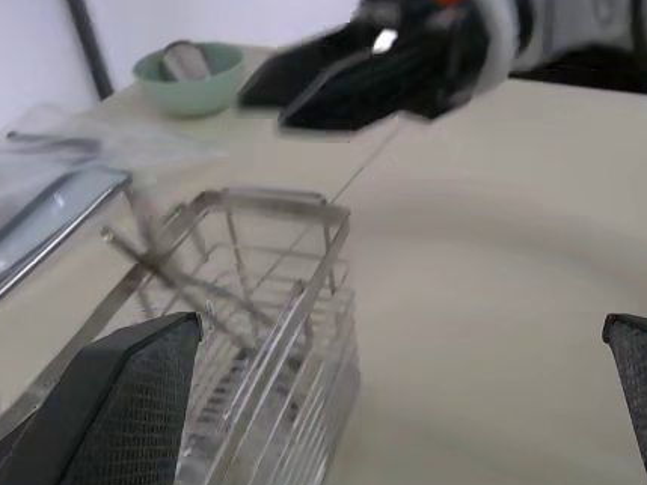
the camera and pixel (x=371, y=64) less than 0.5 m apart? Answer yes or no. yes
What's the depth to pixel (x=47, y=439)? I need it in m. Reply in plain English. Looking through the camera, pixel (x=47, y=439) is about 0.062 m away.
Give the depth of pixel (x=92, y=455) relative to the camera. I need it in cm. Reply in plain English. From the lens, pixel (x=92, y=455) is about 6.3 cm away.
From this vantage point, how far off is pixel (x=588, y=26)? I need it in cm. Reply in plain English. In camera coordinates, pixel (x=588, y=26) has a depth of 27.2 cm.
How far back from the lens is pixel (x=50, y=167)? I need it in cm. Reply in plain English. From the lens, pixel (x=50, y=167) is about 61.9 cm away.
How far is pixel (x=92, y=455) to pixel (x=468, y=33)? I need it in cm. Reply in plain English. Measured point to point, pixel (x=92, y=455) and pixel (x=468, y=33) are 22.3 cm apart.
